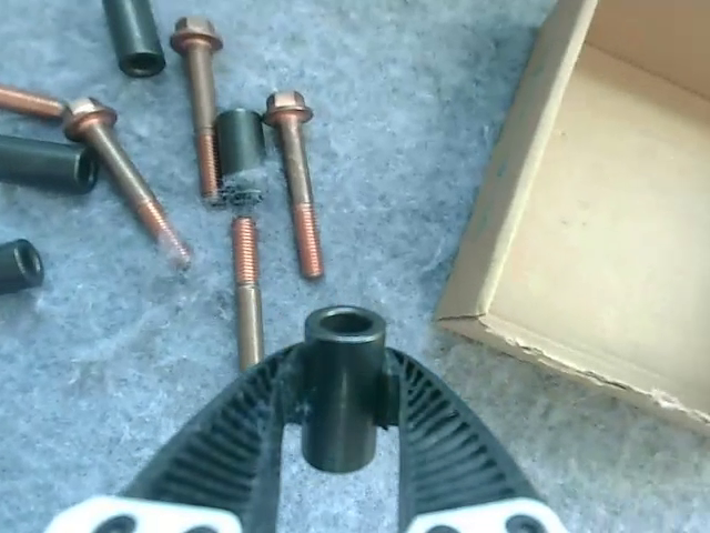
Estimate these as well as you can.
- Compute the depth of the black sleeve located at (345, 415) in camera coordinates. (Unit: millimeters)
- About 121 millimeters.
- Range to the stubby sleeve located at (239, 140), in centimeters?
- About 19.3 centimeters from the camera.
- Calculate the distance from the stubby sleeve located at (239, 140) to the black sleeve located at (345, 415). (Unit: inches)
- Around 4.7 inches.
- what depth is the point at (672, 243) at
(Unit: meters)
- The point at (672, 243) sits about 0.228 meters away.
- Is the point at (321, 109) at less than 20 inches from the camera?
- yes
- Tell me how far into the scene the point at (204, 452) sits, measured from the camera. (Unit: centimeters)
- It's 8.8 centimeters away.
